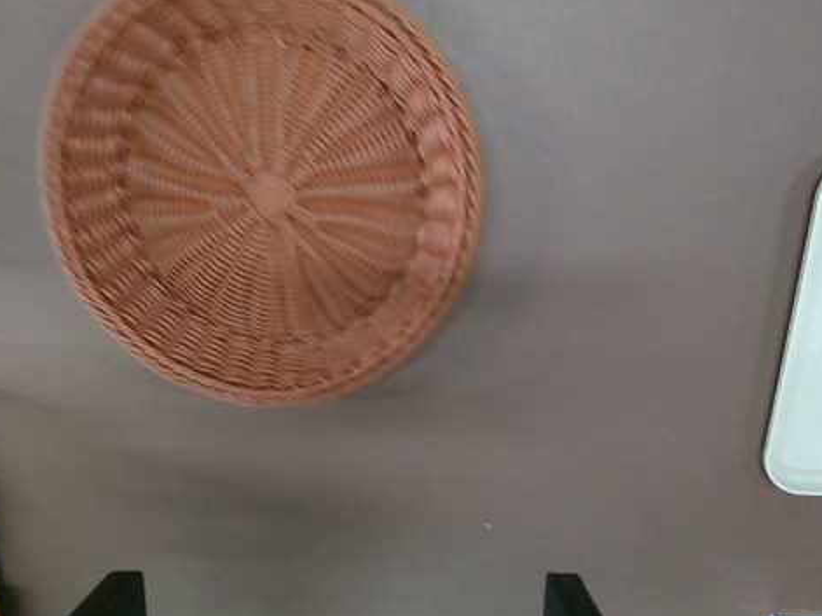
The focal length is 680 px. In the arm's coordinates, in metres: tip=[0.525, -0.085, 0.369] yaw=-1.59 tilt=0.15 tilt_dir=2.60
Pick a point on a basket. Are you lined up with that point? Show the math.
Basket: at (262, 157)
Where the gripper would land: (415, 305)
Gap right in the image ~ -0.110 m
Gap up in the image ~ 0.100 m
Image right, in the arm's axes = (cos(yaw), sin(yaw)) = (cos(-1.59), sin(-1.59)) = (-0.019, -1.000)
Image up, in the arm's axes = (-sin(yaw), cos(yaw)) = (1.000, -0.019)
Move = gap right * image right + gap up * image up = -0.110 * (-0.019, -1.000) + 0.100 * (1.000, -0.019) = (0.102, 0.108) m
New position = tip + move = (0.525, -0.085) + (0.102, 0.108) = (0.627, 0.023) m
Length of the move = sqrt(0.102**2 + 0.108**2) = 0.149 m
Lined up (within 0.02 m)? 0.149 >= 0.02, so no
